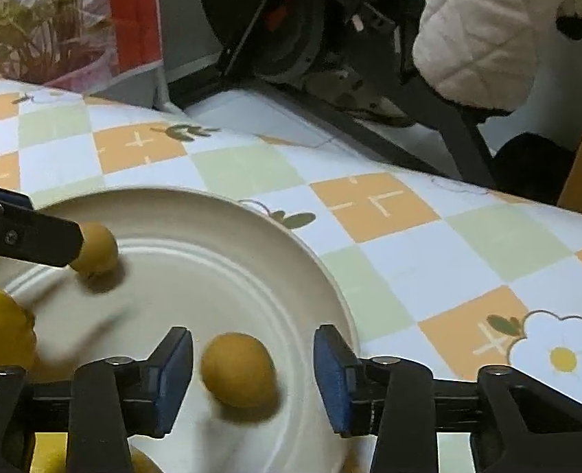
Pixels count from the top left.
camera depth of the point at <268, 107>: 127.1 cm
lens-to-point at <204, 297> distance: 22.6 cm
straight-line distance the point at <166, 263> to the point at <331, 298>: 8.4 cm
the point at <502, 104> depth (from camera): 59.3 cm
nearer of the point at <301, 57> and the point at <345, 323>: The point at <345, 323>
